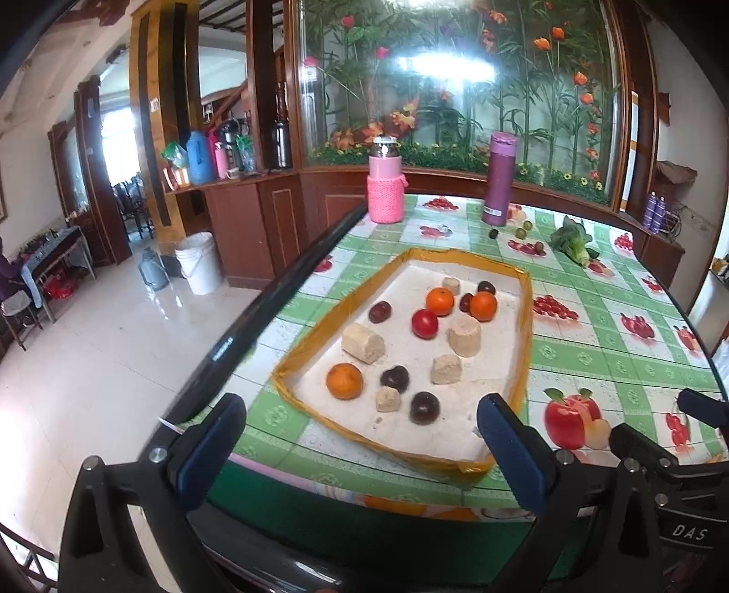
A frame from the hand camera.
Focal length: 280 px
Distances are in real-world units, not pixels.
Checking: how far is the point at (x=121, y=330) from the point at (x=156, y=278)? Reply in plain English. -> I get 55.1 cm.
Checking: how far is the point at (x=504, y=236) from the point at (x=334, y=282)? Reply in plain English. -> I get 38.8 cm.
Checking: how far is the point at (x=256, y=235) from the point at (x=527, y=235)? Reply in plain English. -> I get 139.8 cm.
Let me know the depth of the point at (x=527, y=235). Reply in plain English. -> About 54.4 cm.
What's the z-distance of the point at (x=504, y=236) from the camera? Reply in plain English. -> It's 52.8 cm away.
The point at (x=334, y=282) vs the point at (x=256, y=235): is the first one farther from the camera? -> No.
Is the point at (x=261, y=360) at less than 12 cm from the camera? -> No.
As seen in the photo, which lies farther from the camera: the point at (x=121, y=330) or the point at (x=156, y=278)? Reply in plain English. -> The point at (x=156, y=278) sits farther back.
